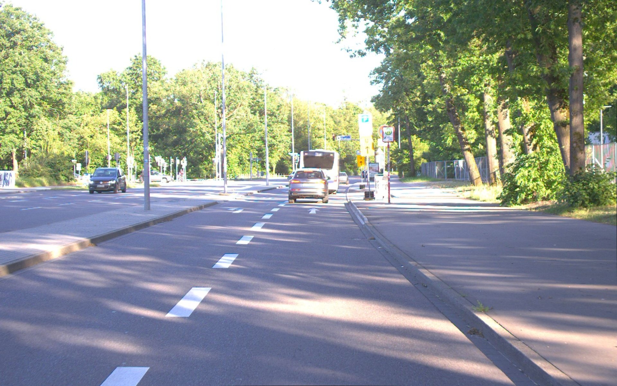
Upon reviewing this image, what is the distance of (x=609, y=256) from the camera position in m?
16.2

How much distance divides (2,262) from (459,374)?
31.4 ft

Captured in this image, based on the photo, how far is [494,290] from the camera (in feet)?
42.2

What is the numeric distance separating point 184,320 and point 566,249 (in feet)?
28.5

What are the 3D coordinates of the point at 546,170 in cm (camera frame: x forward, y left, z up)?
(3592, -784, 59)

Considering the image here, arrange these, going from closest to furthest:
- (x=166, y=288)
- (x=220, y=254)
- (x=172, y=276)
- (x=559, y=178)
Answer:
(x=166, y=288), (x=172, y=276), (x=220, y=254), (x=559, y=178)

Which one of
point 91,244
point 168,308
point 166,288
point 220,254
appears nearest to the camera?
point 168,308

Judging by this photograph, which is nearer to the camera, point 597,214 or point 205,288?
point 205,288

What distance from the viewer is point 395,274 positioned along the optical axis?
1622 centimetres

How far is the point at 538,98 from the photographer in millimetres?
36771

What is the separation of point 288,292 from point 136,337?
4.04m

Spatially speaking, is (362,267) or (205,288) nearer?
(205,288)

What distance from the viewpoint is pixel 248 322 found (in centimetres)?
1098

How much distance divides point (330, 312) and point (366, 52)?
22580mm

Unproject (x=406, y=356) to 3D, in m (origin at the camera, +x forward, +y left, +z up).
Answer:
(9.12, -0.82, -1.37)

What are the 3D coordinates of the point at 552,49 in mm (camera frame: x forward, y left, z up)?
(31451, -7035, 3965)

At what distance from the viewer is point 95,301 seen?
12.6 metres

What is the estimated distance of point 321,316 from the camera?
11.6 m

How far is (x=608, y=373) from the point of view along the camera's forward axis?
769 centimetres

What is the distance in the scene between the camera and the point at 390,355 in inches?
361

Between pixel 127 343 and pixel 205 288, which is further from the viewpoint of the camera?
pixel 205 288

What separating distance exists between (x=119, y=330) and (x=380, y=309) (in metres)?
3.12

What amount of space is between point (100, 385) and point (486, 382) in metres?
2.77
